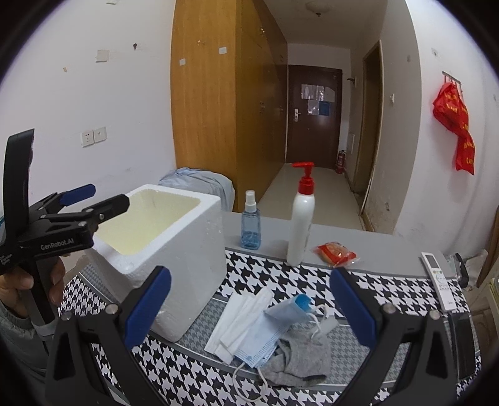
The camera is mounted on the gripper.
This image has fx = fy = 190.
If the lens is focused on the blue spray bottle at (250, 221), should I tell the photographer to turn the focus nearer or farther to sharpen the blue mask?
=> Nearer.
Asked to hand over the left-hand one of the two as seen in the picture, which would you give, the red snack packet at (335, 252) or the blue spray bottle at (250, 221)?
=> The blue spray bottle.
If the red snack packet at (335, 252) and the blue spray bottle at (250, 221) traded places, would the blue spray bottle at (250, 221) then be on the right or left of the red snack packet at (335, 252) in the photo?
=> Right.
